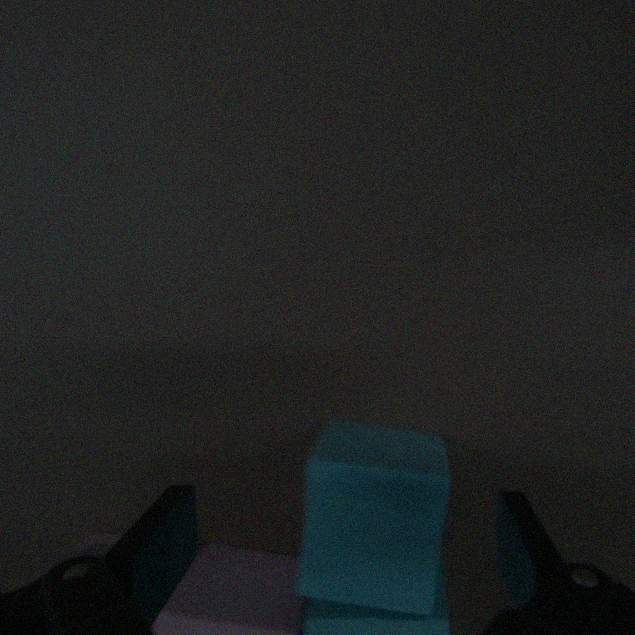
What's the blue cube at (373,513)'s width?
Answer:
0.057m.
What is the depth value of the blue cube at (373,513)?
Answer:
0.205m.
